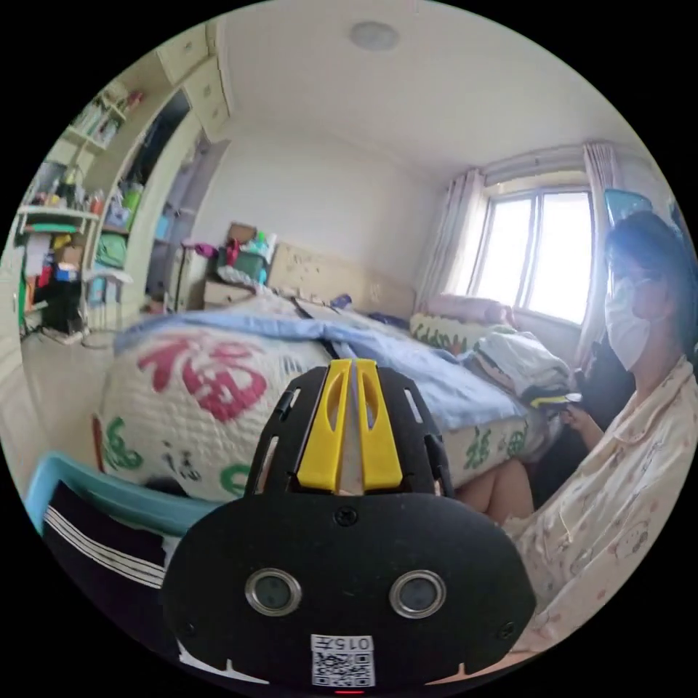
What depth would a depth sensor at the camera report for the surface at <331, 294>? Reply in plain English. The distance between the lens and the surface at <331, 294> is 246 centimetres.
What depth would a depth sensor at the camera report for the surface at <311, 333>? Reply in plain English. The distance between the lens and the surface at <311, 333> is 58 centimetres.
What depth would a depth sensor at the camera report for the surface at <357, 281>? Reply in plain English. The distance between the lens and the surface at <357, 281> is 254 centimetres.
What depth would a depth sensor at the camera report for the surface at <212, 246>? Reply in plain English. The distance between the lens and the surface at <212, 246> is 169 centimetres.
What depth would a depth sensor at the camera report for the surface at <269, 300>? Reply in plain English. The distance between the lens and the surface at <269, 300> is 141 centimetres.
What depth would a depth sensor at the camera report for the surface at <331, 195>? Reply in plain English. The distance between the lens and the surface at <331, 195> is 211 centimetres.
How far is the surface at <358, 240> from where the picture was taken? Reply in plain English. Measured from the camera, the surface at <358, 240> is 241 centimetres away.
